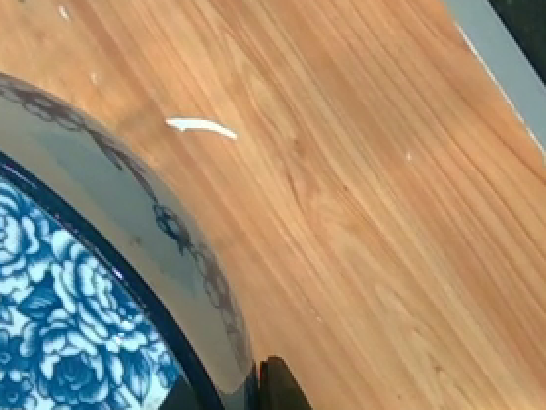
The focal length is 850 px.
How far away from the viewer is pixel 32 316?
0.553 feet

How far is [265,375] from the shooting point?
12.1 centimetres

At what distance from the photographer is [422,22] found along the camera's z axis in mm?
229

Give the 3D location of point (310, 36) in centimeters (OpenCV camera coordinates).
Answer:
(1.1, -4.9, 25.4)

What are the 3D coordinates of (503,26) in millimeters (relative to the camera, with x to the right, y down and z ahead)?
(57, -44, 215)

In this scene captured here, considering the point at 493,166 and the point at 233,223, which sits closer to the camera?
the point at 493,166

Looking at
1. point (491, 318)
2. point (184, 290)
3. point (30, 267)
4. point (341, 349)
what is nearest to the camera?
point (184, 290)

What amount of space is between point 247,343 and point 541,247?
0.138 meters

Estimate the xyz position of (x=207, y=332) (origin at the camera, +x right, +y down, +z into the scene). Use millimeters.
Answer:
(-9, 17, 110)

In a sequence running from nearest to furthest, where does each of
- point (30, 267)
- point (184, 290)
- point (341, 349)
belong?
point (184, 290) → point (30, 267) → point (341, 349)

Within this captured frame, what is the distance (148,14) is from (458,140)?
119mm

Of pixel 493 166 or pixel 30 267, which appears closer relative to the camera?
pixel 30 267

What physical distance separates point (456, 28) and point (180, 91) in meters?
0.112

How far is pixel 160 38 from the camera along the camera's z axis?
0.296 metres

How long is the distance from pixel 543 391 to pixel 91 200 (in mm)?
198

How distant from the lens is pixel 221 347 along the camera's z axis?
112 millimetres

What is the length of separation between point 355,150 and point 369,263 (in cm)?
4.1

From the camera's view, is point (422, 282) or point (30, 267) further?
point (422, 282)

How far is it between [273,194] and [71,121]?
183 millimetres

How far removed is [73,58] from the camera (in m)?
0.333

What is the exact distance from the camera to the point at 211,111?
297 millimetres

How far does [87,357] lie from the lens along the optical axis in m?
0.168

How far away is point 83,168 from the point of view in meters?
0.109
